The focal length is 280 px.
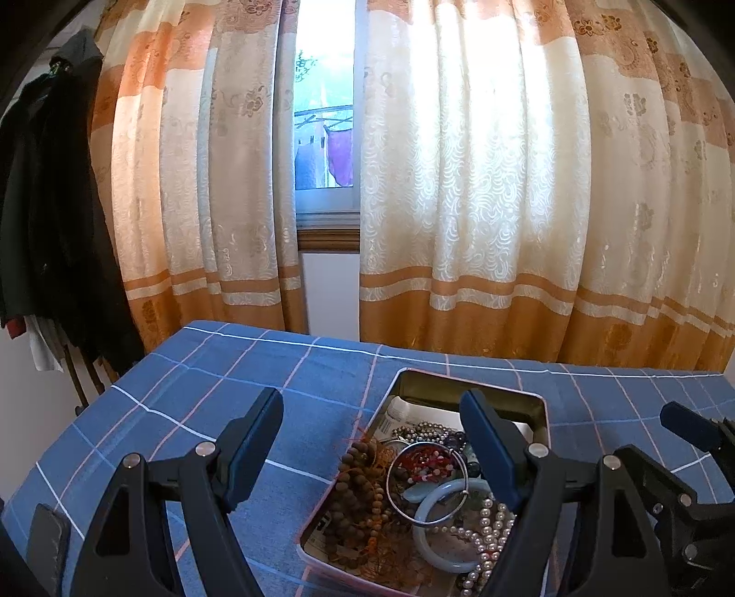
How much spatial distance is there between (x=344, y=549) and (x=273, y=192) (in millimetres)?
692

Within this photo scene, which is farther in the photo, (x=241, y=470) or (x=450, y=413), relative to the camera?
(x=450, y=413)

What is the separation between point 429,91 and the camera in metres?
0.463

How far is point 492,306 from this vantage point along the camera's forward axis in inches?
24.57

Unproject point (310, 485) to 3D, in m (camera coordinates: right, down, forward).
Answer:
(-0.048, 0.135, 0.194)

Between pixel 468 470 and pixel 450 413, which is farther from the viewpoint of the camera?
pixel 450 413

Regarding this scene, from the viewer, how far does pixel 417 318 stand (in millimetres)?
728

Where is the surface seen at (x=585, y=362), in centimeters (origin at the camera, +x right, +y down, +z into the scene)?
(62.7, 13.3, 64.2)

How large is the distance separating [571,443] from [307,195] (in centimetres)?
82.7

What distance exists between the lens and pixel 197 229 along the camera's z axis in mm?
691

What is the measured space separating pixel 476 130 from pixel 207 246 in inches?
27.14

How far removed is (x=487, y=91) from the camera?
423 millimetres

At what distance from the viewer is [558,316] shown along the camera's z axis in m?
0.605

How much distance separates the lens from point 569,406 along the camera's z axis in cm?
26.0

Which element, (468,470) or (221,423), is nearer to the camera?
(468,470)

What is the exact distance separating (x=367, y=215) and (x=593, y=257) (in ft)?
1.898

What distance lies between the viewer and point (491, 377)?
12.34 inches

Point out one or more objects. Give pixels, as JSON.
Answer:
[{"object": "pale jade bangle", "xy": [437, 533]}, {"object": "window", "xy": [326, 138]}, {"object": "metal ring", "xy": [425, 482]}]
